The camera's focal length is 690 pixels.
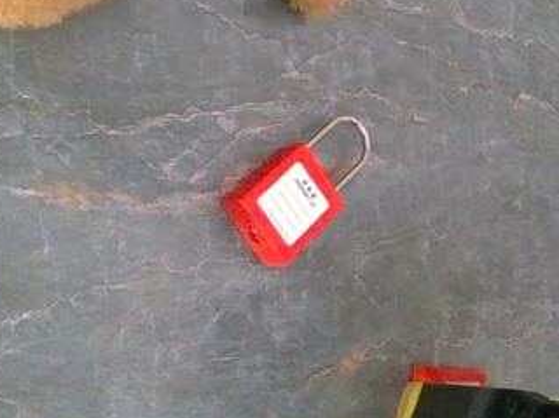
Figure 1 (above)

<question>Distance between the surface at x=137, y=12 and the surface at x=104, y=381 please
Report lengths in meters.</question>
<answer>0.159 m</answer>
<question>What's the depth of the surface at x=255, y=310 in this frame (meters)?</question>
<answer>0.324 m</answer>
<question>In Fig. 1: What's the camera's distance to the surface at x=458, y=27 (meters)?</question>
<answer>0.410 m</answer>
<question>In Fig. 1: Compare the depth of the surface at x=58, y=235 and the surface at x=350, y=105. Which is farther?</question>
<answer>the surface at x=350, y=105</answer>
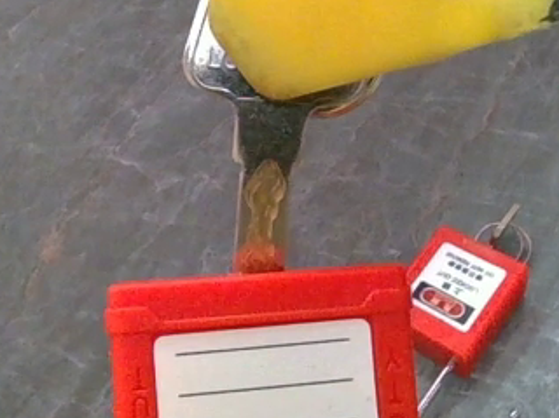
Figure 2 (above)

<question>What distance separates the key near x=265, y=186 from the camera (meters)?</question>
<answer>0.086 m</answer>
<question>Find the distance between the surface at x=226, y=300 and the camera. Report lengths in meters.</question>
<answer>0.078 m</answer>
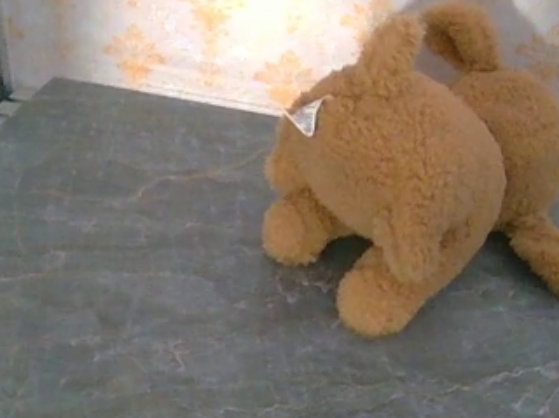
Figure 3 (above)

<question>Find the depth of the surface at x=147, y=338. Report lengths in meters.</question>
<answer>0.400 m</answer>
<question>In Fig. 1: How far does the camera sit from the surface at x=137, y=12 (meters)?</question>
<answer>0.300 m</answer>
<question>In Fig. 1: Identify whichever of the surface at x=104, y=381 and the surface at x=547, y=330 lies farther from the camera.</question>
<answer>the surface at x=547, y=330</answer>
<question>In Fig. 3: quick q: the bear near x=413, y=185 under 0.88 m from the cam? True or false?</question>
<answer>true</answer>
